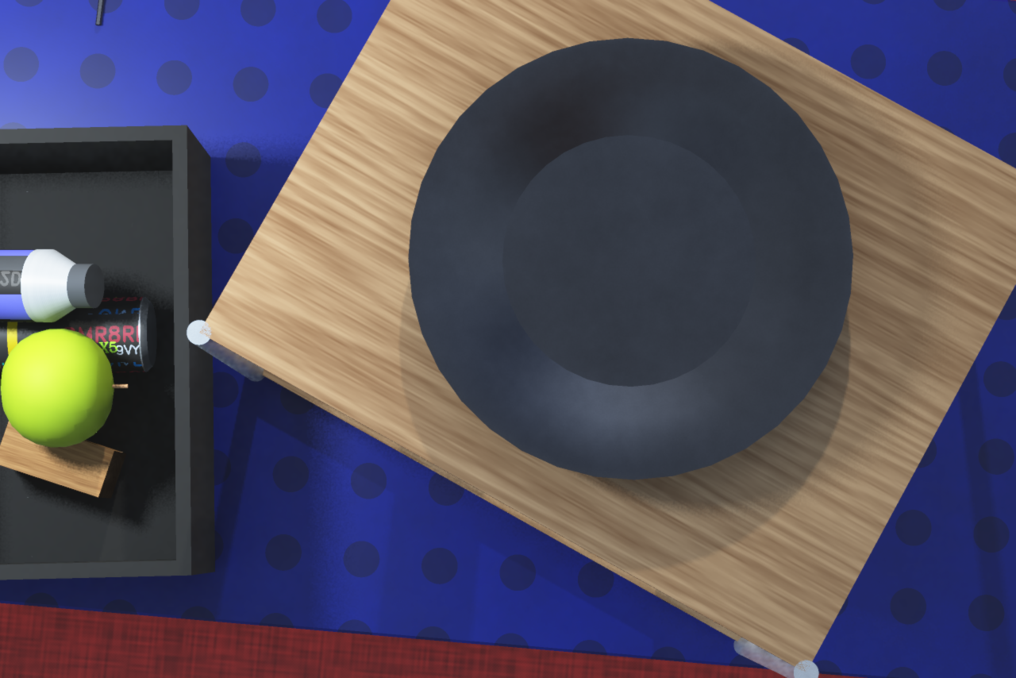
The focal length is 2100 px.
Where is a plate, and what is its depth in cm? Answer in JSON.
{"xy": [630, 259], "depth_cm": 122.0}
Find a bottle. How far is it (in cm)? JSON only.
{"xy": [45, 285], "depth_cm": 140.8}
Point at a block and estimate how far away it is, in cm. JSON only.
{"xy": [64, 463], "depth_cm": 145.4}
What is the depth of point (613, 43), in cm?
121.5
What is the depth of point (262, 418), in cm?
151.0
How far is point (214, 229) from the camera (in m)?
1.523
